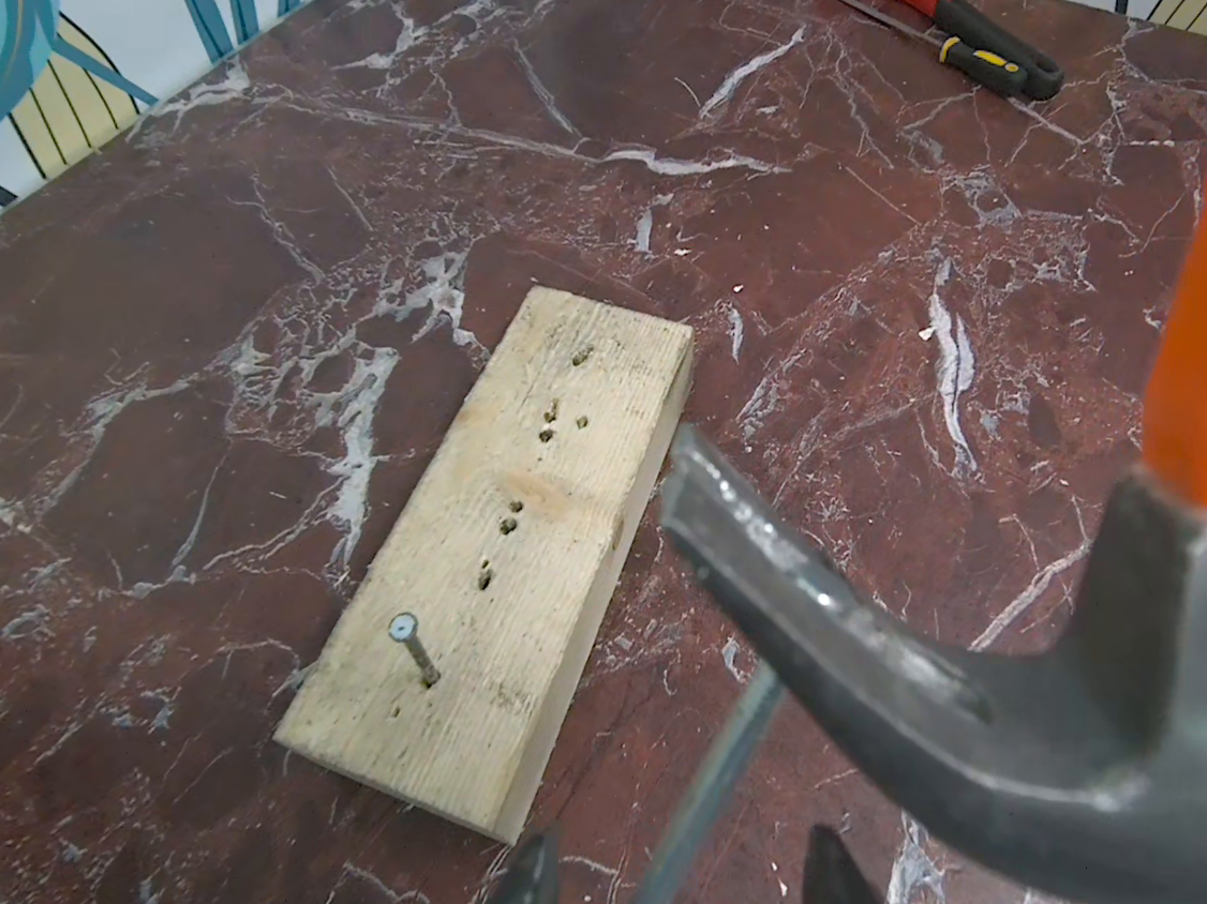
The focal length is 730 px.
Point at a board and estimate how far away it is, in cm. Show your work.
Pixel: (510, 537)
Edge pixels: (392, 794), (600, 303)
Size in the image = √((600 − 392)² + (794 − 303)²) = 533 px
Actual size ≈ 19.9 cm
Depth = focal length × actual size / size in the image = 730 × 19.9 / 533 = 27.3 cm
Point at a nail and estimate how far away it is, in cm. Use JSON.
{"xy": [403, 630], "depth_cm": 20.4}
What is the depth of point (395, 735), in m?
0.23
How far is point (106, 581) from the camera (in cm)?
30.4
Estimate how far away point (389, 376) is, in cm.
36.1
